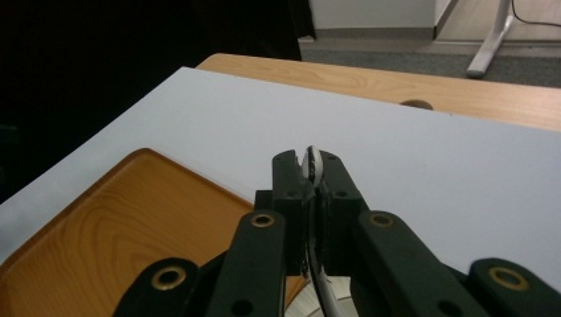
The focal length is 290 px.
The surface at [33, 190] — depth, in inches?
20.5 in

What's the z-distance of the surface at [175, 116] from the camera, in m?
0.546 m

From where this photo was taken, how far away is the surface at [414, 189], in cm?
29.7 cm

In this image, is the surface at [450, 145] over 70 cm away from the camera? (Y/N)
N

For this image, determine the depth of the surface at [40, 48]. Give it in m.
0.855 m

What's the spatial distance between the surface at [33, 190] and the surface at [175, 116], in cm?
28.8 cm

